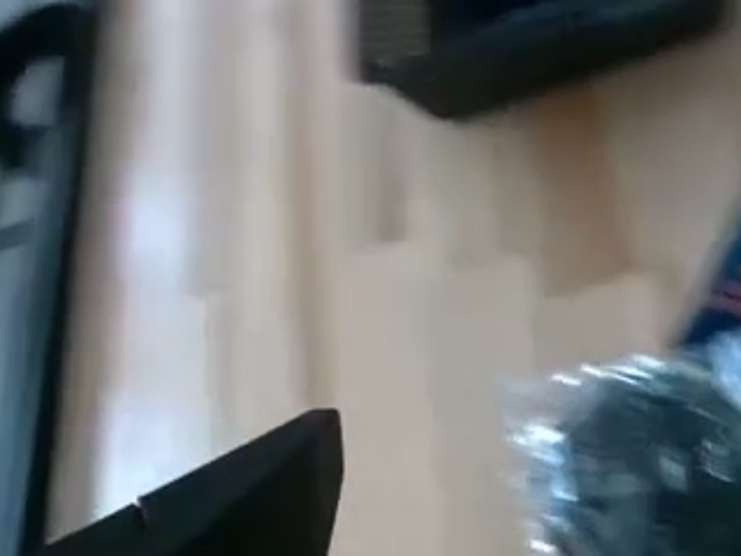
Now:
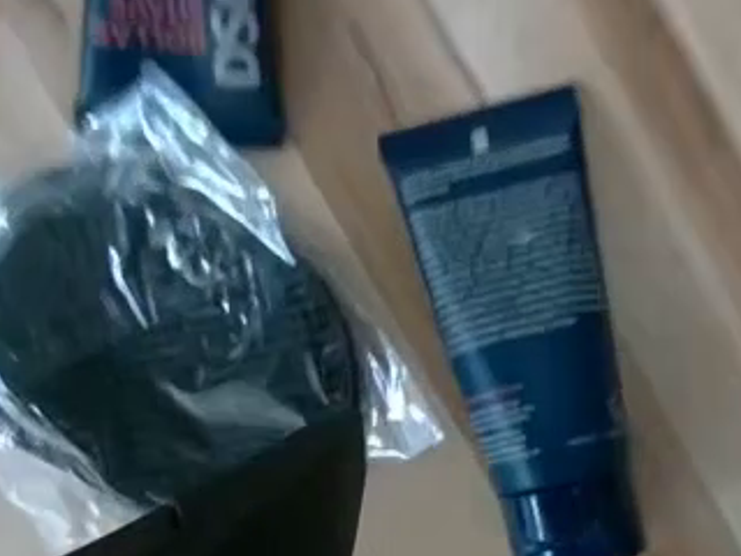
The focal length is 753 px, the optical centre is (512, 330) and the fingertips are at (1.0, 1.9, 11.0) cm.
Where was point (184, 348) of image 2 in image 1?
[684, 517]
